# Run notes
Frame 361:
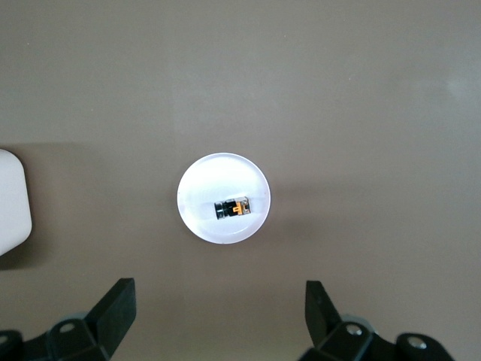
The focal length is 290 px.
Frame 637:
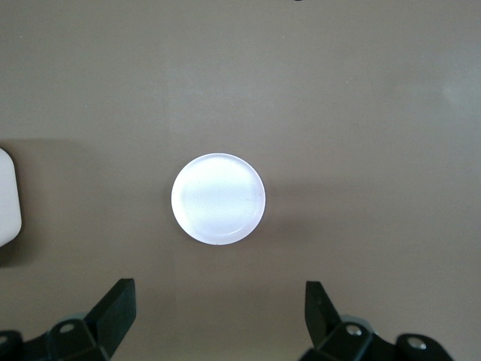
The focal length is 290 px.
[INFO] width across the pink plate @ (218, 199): 18.7 centimeters
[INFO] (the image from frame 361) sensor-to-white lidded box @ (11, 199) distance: 52.3 centimeters
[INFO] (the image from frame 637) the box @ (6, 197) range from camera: 52.8 centimeters
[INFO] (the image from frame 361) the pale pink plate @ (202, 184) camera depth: 59.0 centimeters
